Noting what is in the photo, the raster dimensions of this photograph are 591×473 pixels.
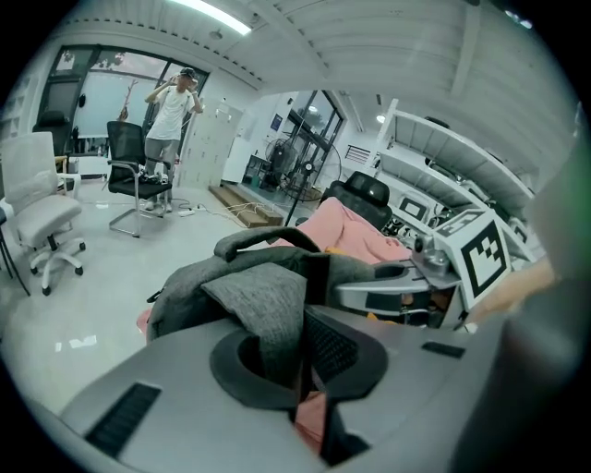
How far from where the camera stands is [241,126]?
9.479 feet

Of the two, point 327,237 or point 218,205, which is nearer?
point 327,237

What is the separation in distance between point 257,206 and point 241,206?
287 millimetres

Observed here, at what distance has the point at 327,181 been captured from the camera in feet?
22.264

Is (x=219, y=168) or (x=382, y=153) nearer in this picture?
(x=382, y=153)

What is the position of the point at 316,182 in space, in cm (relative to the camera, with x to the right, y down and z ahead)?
(114.2, -288.0, 721.5)

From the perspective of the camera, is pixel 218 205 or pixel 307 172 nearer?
pixel 307 172

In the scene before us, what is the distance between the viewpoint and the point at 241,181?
3.352 metres

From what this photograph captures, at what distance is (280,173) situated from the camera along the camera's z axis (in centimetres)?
438.2

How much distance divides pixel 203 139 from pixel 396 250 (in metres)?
3.452

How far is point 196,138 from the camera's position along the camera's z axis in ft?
6.785

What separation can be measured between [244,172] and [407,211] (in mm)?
3479

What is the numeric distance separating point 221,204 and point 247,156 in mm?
1575

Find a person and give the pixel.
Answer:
(175, 101)

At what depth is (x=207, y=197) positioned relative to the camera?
243.3 cm

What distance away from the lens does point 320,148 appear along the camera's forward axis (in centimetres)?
590.3

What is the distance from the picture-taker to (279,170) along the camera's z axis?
4.294 m

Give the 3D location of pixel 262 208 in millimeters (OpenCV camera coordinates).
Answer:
(-590, -498, 2476)
